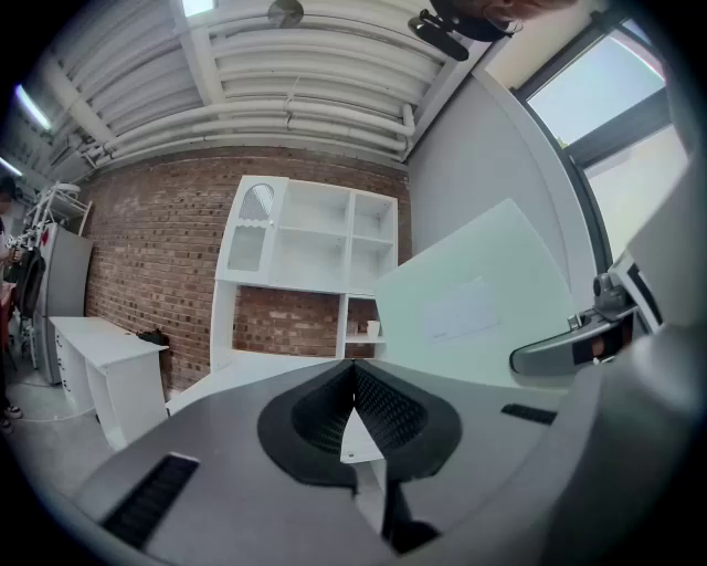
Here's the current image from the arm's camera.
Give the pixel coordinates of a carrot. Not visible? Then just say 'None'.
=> None
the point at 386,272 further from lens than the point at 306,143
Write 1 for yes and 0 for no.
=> 0
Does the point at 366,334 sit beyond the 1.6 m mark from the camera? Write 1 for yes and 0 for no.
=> 0
